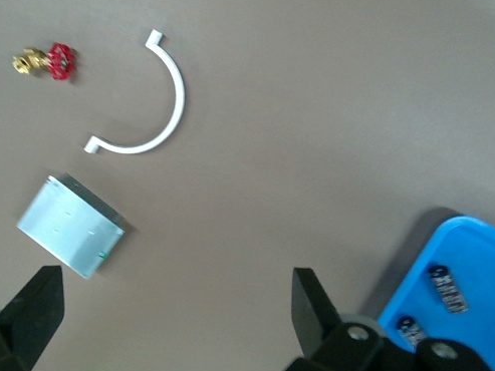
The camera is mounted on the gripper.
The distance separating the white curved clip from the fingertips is forty-two centimetres.
